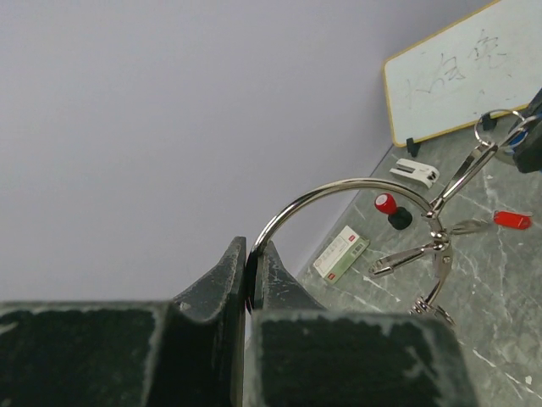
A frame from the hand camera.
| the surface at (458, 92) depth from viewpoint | 63.6 centimeters. |
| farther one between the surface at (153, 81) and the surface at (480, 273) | The surface at (153, 81). |
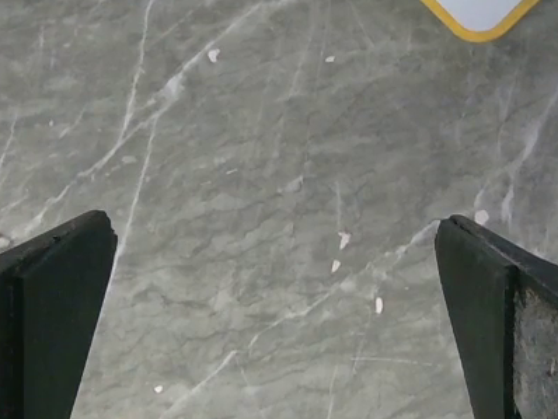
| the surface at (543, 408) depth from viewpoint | 8.9 centimeters. |
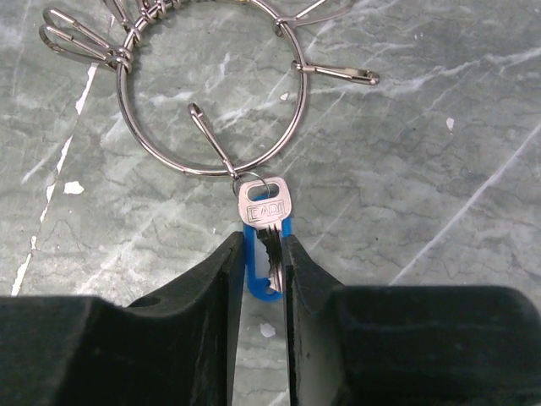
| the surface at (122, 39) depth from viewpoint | 14.7 centimeters. |
